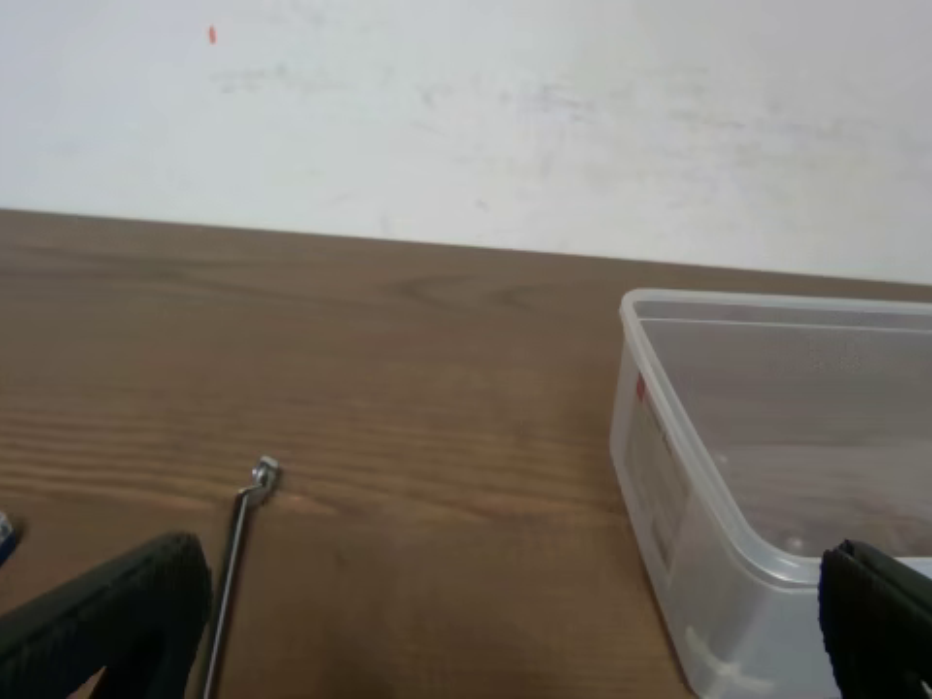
(1) Which is the shorter reach from the fingertips, the thin metal key seen at (251,496) or the container seen at (911,428)? Reply in plain English.
Solution: It's the thin metal key.
